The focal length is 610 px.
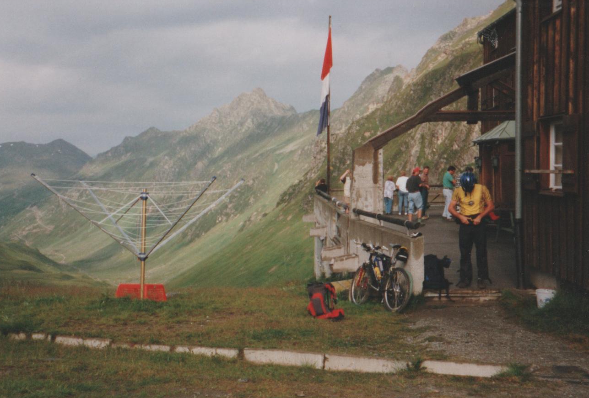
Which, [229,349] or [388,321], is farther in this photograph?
[388,321]

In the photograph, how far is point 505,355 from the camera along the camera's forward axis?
29.1 ft

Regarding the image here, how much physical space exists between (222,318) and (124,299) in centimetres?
402

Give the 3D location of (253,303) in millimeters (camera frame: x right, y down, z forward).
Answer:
(-1079, 2759, 16036)

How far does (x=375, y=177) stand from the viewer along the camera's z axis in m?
18.4

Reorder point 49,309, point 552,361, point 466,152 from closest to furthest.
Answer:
1. point 552,361
2. point 49,309
3. point 466,152

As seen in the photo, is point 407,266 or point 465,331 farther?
point 407,266

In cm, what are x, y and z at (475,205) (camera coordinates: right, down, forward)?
(373, 13, 1253)

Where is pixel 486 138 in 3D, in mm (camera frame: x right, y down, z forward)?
(7493, -2357, 23693)

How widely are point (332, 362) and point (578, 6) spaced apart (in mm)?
8085

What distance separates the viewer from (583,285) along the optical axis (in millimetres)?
11121

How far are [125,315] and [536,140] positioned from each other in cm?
1015

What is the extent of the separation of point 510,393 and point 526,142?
7.67 metres

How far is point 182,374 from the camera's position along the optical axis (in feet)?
29.0

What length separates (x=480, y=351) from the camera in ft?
30.2

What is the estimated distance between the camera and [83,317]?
1425 cm

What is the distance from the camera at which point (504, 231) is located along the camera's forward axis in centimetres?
2177

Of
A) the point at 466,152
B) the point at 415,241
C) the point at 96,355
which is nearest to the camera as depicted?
the point at 96,355

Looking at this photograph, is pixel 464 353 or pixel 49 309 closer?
pixel 464 353

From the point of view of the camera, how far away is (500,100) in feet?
89.4

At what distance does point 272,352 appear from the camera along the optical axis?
9.65 m

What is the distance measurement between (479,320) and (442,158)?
2696 inches

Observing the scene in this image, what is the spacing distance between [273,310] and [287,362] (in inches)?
188
